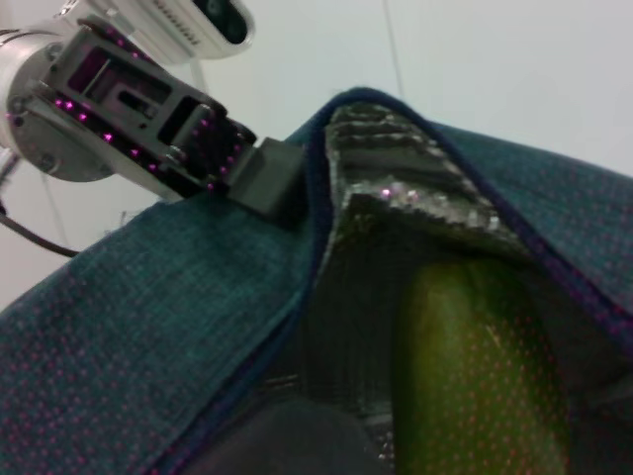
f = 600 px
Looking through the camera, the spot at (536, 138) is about 18.6 inches away.
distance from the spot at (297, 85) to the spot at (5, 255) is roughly 24.5 inches
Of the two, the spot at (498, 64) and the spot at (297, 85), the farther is the spot at (297, 85).
